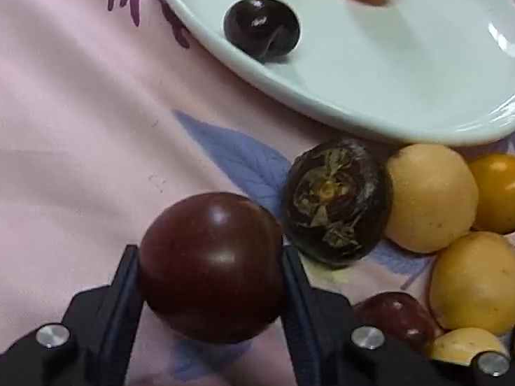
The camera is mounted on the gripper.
Jaw opening for the dark red fruit located at (210, 275)?
Options: 0.036 meters | 0.074 meters
0.036 meters
Can you tell me which is farther away, the white plate located at (439, 63) or the dark red fruit located at (210, 275)?
Options: the dark red fruit | the white plate
the white plate
